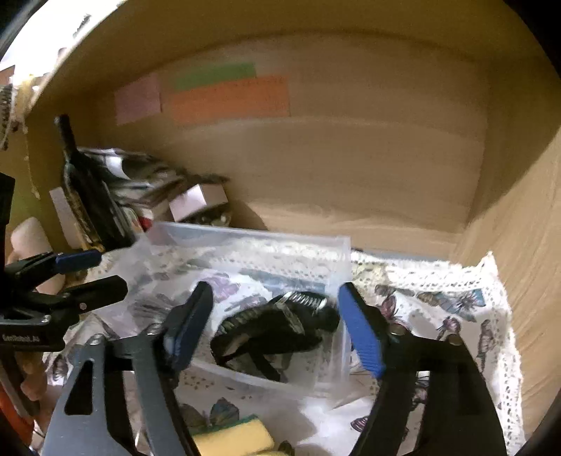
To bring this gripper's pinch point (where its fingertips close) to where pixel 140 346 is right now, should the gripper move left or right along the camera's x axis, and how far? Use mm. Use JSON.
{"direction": "left", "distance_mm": 51}

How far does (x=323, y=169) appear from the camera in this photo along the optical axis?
30.8cm

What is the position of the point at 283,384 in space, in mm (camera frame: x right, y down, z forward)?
(5, 93, 109)

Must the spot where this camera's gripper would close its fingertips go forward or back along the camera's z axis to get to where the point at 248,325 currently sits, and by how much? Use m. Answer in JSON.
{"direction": "forward", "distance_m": 0.055}

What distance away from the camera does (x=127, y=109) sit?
0.32m

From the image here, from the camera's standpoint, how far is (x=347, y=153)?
284mm

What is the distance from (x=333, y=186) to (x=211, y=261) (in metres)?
0.22

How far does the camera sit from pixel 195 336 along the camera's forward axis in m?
0.08

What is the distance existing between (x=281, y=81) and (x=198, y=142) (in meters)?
0.17

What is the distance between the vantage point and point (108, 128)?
0.35 m

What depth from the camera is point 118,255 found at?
25.9cm

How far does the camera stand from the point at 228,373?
117 millimetres

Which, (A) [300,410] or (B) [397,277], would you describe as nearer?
(A) [300,410]

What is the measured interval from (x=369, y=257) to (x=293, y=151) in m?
0.19

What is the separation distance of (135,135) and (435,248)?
0.63 meters

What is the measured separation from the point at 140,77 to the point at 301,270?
0.46 m

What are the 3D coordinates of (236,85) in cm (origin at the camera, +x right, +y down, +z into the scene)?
(-5.8, -22.0, 26.6)

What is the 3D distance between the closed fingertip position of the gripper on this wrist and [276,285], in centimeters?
14.7

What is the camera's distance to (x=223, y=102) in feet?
0.94

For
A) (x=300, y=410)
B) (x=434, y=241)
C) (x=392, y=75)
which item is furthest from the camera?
(x=434, y=241)

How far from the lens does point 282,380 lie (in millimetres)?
169

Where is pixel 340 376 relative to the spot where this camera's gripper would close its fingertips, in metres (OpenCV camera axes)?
(0.039, 0.053, -0.020)

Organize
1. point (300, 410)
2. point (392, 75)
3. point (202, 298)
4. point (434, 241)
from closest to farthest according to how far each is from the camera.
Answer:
point (202, 298) → point (300, 410) → point (392, 75) → point (434, 241)

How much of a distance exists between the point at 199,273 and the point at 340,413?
0.25 m

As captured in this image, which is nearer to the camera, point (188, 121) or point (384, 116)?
point (384, 116)

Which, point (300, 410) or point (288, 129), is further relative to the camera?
point (288, 129)

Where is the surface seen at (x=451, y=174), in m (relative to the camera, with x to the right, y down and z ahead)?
(0.270, -0.090, 0.241)
